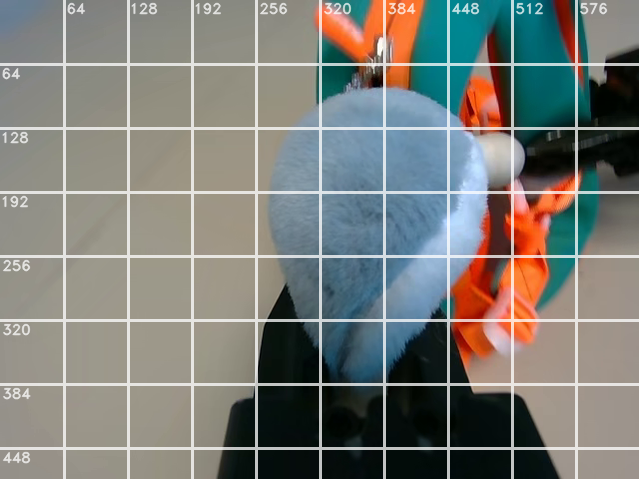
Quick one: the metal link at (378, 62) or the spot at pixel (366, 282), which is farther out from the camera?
the metal link at (378, 62)
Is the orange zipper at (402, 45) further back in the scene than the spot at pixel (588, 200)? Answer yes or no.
no
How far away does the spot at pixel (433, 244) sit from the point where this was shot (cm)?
approximately 8.2cm
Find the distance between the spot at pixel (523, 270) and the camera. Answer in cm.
approximately 24.6cm
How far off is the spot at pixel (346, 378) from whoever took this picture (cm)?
approximately 8.3cm
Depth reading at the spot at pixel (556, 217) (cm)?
approximately 24.1cm
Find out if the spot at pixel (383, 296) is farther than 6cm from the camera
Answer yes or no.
yes
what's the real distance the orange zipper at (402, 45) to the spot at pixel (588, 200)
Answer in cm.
approximately 16.3cm
